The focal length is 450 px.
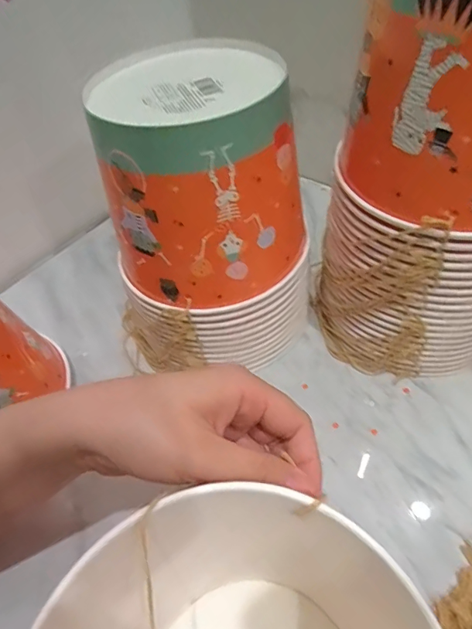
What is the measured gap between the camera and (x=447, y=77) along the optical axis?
8.66 inches

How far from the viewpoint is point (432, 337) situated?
343mm

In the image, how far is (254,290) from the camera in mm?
332

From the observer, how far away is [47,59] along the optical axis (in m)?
0.534

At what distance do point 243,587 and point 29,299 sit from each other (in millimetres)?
377

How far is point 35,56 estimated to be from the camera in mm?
513

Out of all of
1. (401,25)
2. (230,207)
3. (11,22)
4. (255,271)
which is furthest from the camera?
(11,22)

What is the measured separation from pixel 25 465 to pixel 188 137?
193 mm

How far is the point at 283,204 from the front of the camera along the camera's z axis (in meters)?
0.306

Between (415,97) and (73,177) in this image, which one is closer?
(415,97)

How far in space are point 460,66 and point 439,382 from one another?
249 millimetres

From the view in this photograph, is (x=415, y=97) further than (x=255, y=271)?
No

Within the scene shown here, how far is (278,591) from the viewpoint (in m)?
0.277

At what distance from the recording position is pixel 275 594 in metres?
0.277

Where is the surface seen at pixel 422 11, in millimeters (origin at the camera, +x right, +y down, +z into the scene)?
(89, -145, 212)

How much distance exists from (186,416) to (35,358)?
0.676ft

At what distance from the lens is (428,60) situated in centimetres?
22.1

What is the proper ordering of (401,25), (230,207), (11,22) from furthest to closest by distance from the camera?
1. (11,22)
2. (230,207)
3. (401,25)

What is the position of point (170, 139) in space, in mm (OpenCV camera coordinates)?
(-36, -96, 244)

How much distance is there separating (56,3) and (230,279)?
1.263ft

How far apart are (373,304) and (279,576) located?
0.645ft

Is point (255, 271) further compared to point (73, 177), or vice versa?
point (73, 177)

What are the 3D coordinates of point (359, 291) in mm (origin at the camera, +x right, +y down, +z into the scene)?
(94, -17, 338)
